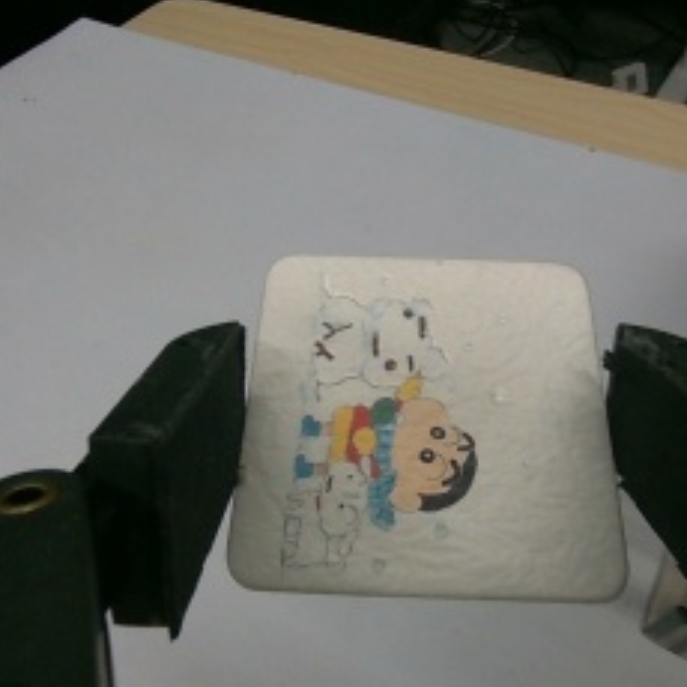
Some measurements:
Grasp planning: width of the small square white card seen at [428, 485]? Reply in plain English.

The real width of the small square white card seen at [428, 485] is roughly 5.0 centimetres.

